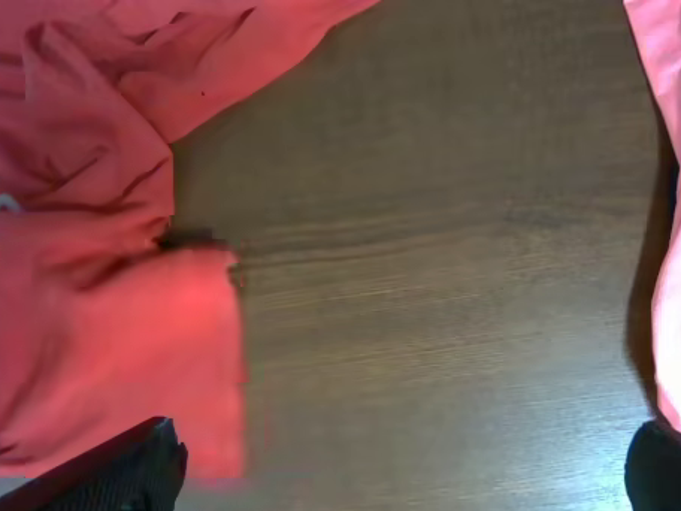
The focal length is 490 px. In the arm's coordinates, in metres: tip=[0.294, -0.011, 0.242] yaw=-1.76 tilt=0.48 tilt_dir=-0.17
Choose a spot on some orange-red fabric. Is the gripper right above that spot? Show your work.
Orange-red fabric: at (87, 326)
Going straight down, the gripper lands at: (407, 336)
Offset right in the image ≈ -0.229 m
Offset up in the image ≈ 0.004 m
Image right, in the arm's axes = (cos(yaw), sin(yaw)) = (cos(-1.76), sin(-1.76)) = (-0.188, -0.982)
Image up, in the arm's axes = (-sin(yaw), cos(yaw)) = (0.982, -0.188)
Move = offset right × image right + offset up × image up = -0.229 × (-0.188, -0.982) + 0.004 × (0.982, -0.188) = (0.047, 0.224) m
New position = tip + move = (0.294, -0.011) + (0.047, 0.224) = (0.341, 0.213) m
Distance to move = √(0.047² + 0.224²) = 0.229 m
Lined up (within 0.02 m)? 0.229 ≥ 0.02, so no
